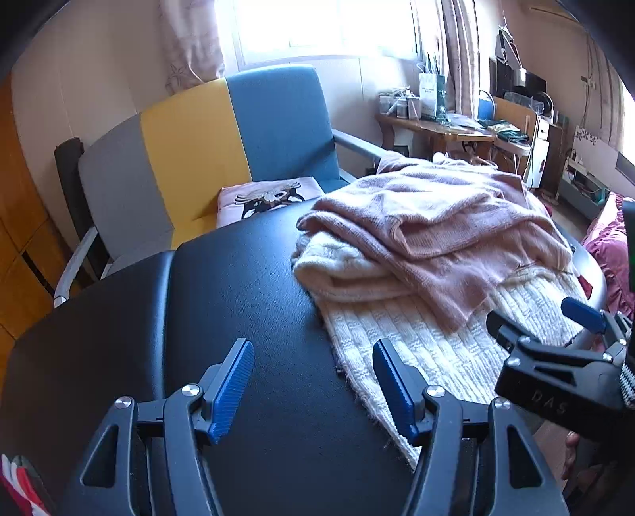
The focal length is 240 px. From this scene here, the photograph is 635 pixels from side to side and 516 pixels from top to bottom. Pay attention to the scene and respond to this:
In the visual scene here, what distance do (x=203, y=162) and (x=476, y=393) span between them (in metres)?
1.094

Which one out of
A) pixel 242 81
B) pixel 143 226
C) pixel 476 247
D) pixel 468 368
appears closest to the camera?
pixel 468 368

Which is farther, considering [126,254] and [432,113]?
[432,113]

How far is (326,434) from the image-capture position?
188 mm

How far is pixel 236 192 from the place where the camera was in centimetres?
87.5

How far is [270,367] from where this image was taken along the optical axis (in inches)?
9.79

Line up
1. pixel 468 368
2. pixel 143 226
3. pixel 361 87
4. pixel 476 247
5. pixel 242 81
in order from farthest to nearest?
1. pixel 361 87
2. pixel 143 226
3. pixel 242 81
4. pixel 476 247
5. pixel 468 368

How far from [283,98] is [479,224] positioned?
3.089 ft

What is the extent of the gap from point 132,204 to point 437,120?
1.652m

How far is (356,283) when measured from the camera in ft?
0.901

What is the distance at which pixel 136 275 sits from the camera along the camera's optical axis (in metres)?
0.409

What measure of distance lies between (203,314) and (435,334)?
0.973 ft

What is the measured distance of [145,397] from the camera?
0.740ft

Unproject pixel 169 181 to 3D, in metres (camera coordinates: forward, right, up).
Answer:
(0.861, -0.618, 0.395)

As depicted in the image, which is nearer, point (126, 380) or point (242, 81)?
point (126, 380)

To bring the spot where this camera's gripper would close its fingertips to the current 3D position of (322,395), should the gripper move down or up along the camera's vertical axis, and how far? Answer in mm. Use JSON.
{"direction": "down", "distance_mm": 83}

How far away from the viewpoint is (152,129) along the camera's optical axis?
2.373 ft

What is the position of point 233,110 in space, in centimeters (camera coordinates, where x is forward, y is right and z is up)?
(79.6, -32.9, 66.3)

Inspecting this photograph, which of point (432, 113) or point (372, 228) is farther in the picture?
point (432, 113)

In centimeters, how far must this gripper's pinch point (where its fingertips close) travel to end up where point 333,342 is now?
12.8

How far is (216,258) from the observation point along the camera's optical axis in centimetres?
39.9

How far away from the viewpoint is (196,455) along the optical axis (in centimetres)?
4.7

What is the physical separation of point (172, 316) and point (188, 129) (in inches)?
33.45

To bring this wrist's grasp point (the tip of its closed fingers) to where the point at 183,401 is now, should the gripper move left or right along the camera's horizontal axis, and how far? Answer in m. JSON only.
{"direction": "left", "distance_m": 0.045}

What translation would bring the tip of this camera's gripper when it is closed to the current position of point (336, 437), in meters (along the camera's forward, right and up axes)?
(0.054, 0.020, -0.112)

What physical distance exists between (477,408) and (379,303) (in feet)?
0.691

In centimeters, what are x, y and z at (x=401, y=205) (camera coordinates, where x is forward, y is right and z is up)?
(27.4, 10.5, 8.2)
